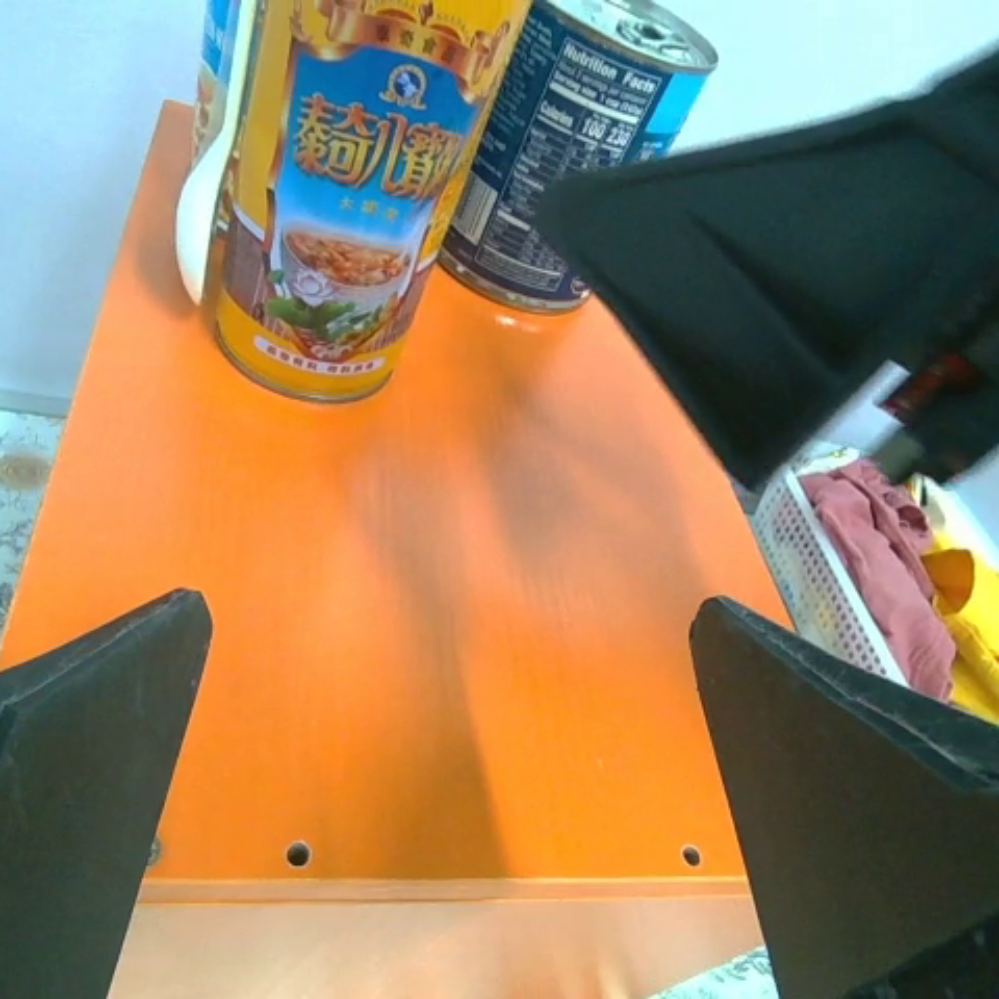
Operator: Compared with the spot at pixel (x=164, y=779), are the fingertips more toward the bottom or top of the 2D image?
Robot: top
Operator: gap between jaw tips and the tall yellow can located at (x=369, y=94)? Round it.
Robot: 13 cm
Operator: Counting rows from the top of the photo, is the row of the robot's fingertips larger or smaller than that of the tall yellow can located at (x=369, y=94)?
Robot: larger
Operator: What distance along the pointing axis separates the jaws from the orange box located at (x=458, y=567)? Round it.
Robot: 6 cm
